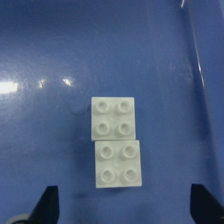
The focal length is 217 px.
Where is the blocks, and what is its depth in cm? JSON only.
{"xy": [115, 142], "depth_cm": 15.3}
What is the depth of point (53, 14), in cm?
19.1
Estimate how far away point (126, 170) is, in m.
0.15
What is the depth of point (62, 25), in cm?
18.9
